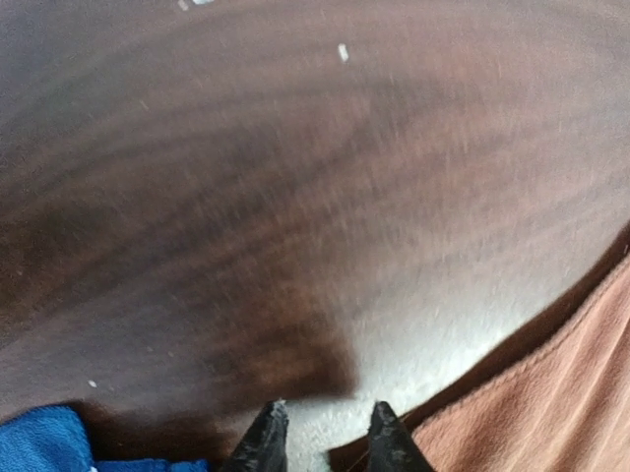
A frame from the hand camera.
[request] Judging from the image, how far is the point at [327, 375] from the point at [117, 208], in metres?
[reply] About 0.086 metres.
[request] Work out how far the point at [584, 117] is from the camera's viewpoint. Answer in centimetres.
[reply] The depth is 10.9 centimetres.
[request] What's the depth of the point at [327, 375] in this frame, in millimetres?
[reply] Its depth is about 104 millimetres.
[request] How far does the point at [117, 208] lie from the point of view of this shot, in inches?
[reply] About 3.6 inches from the camera.
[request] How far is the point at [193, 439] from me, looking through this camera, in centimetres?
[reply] Somewhere near 10.0 centimetres.
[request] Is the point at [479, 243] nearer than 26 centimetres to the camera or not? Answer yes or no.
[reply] yes
